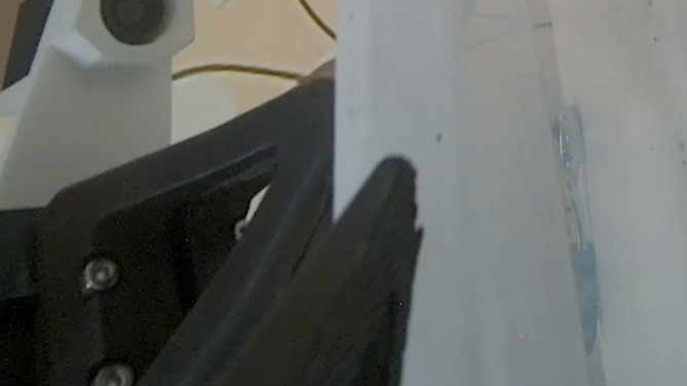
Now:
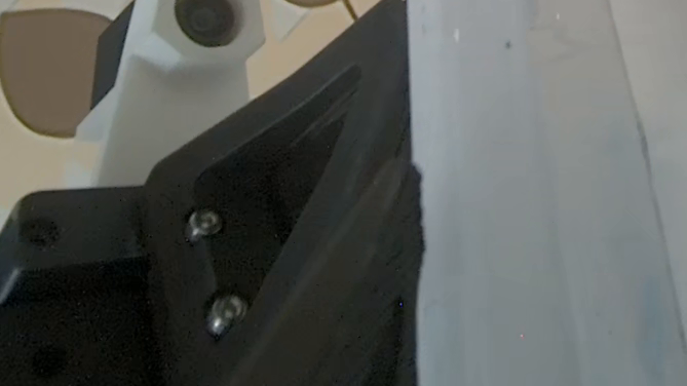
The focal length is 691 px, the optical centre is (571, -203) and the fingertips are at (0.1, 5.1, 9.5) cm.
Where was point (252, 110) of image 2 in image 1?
[165, 157]
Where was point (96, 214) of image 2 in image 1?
out of view
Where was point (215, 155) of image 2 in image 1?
[120, 201]
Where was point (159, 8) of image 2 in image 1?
[84, 1]
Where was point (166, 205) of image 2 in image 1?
[64, 244]
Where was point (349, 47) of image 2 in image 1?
[269, 122]
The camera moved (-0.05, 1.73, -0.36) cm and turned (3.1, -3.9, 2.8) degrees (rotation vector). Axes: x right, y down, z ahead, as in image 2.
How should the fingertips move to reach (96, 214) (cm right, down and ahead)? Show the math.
Same point in image 1: out of view, so can't triangulate
Estimated depth ≈ 16.8 cm
Right of the camera ≈ -11.6 cm
Down from the camera ≈ 9.5 cm
From the fingertips = (right, down, depth) - fingertips = (-11.6, 9.5, 16.8) - (0.1, 5.1, 9.5) = (-11.7, 4.4, 7.3) cm
Between the fingers? no
